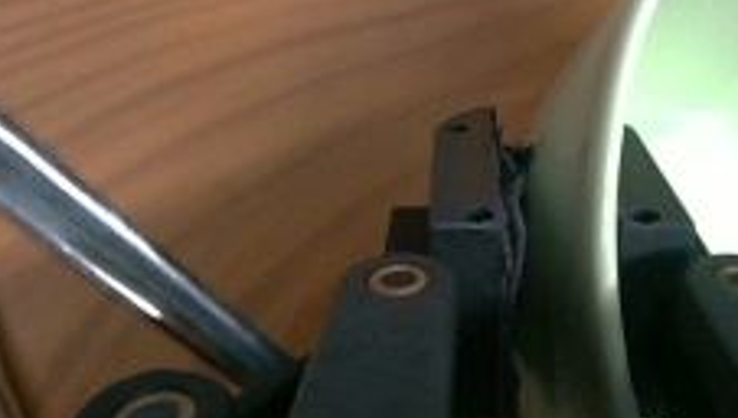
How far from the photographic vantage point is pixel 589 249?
72 millimetres

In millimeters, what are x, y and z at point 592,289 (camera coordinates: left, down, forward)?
(-23, 8, 70)

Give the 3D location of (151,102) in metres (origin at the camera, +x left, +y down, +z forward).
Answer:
(0.034, -0.017, 0.117)

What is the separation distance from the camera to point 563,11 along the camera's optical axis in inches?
5.70

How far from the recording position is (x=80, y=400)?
107 millimetres

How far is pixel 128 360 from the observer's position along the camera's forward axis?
4.30 inches

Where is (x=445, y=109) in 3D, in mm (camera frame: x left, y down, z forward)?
(-15, -19, 132)

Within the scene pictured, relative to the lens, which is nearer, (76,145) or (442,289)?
(442,289)

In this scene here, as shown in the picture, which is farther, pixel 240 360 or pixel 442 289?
pixel 240 360

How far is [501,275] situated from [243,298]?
0.052 m

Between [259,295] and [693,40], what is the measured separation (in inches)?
3.54

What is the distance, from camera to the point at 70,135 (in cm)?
11.3

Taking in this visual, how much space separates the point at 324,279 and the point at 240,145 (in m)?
0.026

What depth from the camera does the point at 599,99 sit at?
76 mm

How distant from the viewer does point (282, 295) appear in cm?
11.7

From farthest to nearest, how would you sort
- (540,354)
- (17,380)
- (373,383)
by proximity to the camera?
(17,380), (540,354), (373,383)

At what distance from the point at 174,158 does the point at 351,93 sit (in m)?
0.032

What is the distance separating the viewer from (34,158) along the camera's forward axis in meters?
0.111

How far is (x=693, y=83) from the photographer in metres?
0.135

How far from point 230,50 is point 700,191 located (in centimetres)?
9.6

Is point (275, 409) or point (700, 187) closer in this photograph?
point (275, 409)

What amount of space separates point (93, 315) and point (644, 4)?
0.285 ft

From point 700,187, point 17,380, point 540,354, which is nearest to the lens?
point 540,354
